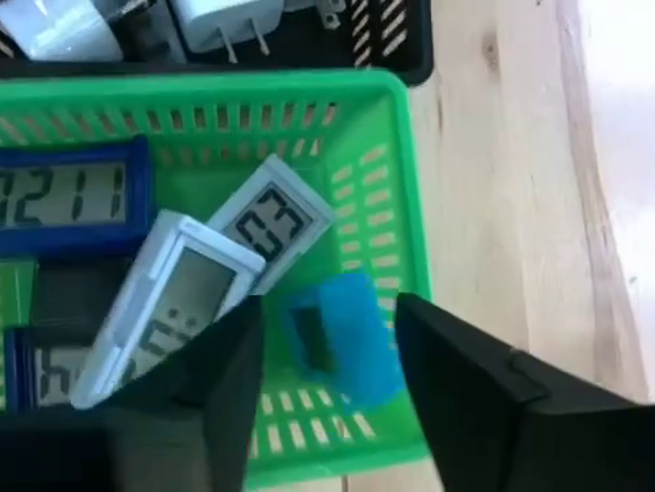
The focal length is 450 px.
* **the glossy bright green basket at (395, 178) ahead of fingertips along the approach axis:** 0.04 meters
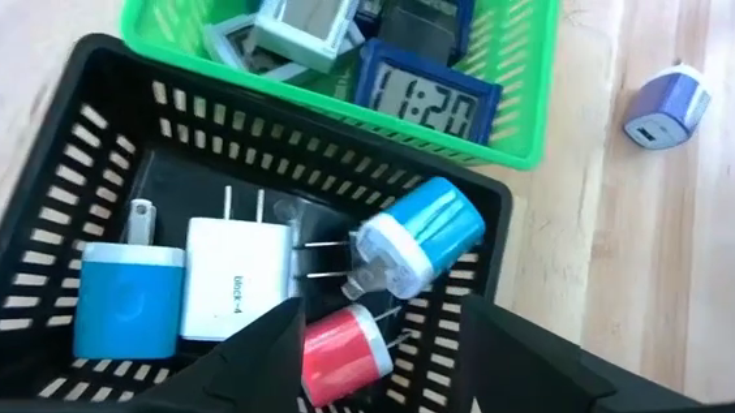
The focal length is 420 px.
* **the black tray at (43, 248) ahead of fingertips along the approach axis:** 0.02 meters
